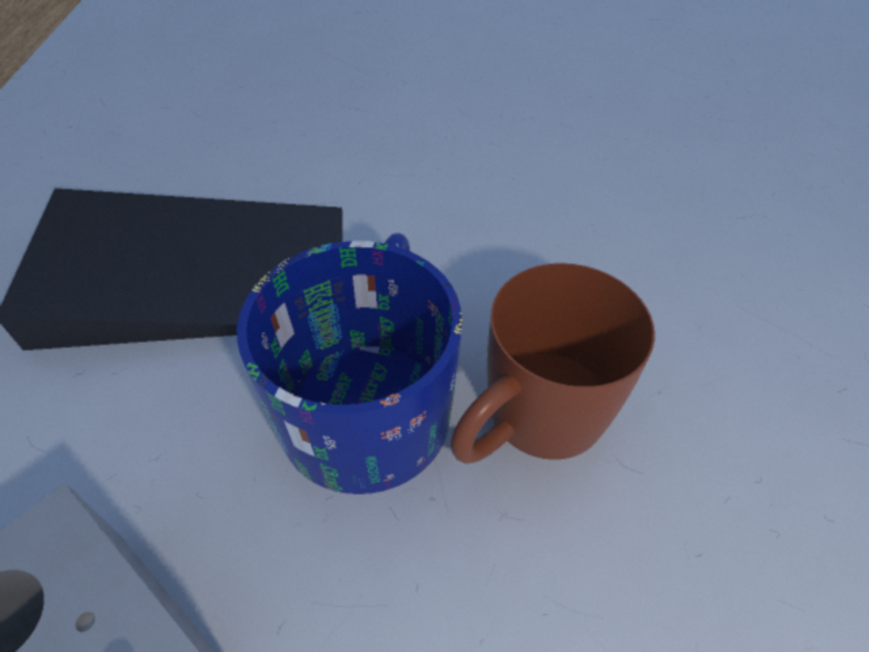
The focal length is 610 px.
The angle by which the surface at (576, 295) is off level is 88°.
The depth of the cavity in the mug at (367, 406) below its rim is 7.7 cm.
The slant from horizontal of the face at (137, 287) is 9°.
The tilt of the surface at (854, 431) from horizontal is 0°.
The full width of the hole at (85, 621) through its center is 0.7 cm.
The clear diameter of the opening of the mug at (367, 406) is 9.0 cm.
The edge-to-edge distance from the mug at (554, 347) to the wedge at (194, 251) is 9.7 cm.
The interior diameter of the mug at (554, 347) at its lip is 7.2 cm.
